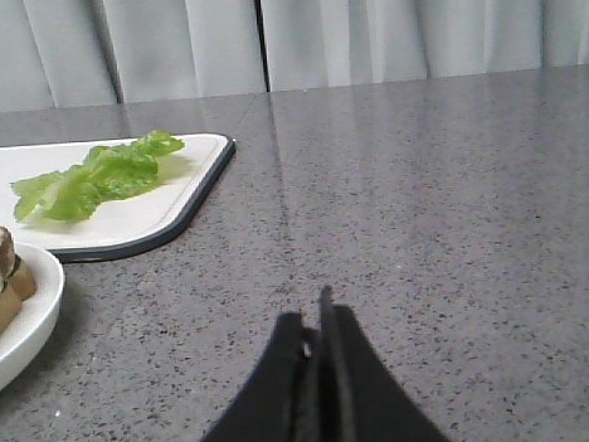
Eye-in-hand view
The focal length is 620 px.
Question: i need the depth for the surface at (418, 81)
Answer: 746 mm

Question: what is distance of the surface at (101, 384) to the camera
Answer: 282 mm

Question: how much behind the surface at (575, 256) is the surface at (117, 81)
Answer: 469 mm

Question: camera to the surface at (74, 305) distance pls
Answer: 347 mm

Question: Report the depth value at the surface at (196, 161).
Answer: 531 mm

